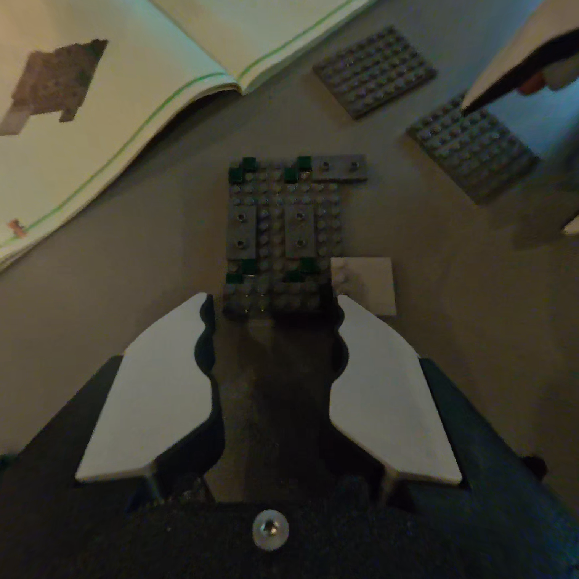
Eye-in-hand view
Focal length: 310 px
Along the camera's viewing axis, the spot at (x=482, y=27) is 23.4cm out.
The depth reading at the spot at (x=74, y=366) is 15.2cm.
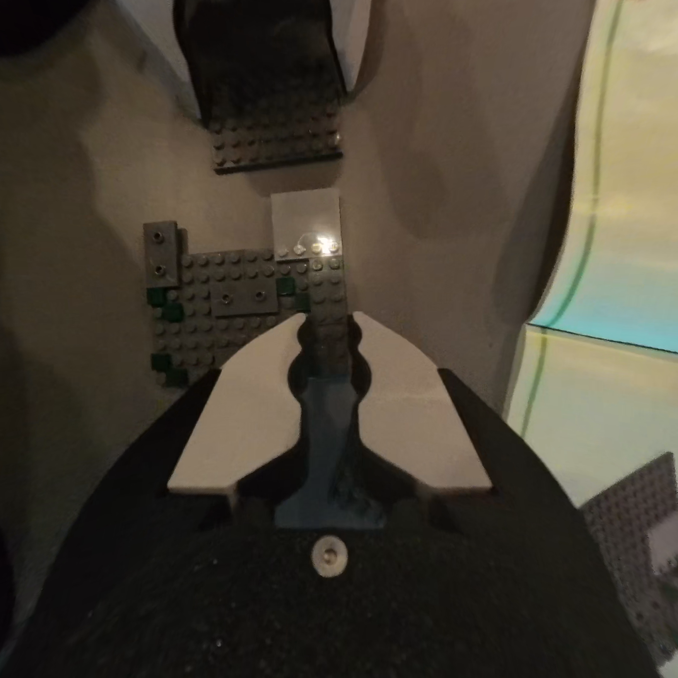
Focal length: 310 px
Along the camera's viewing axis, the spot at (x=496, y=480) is 6.6cm out.
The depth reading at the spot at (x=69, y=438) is 15.7cm.
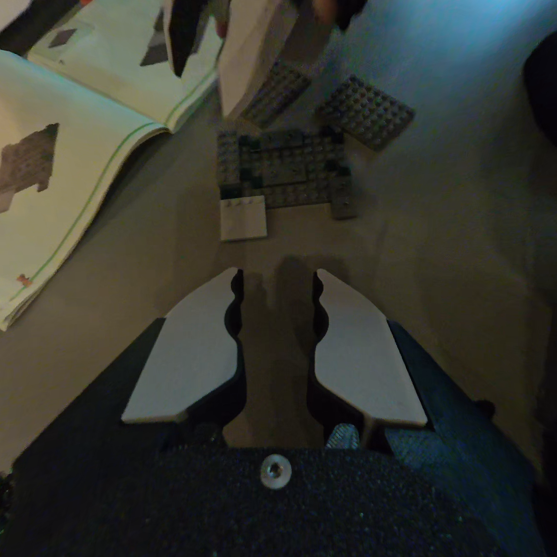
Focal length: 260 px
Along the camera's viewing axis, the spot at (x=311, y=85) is 23.3cm out.
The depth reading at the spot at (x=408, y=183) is 19.7cm.
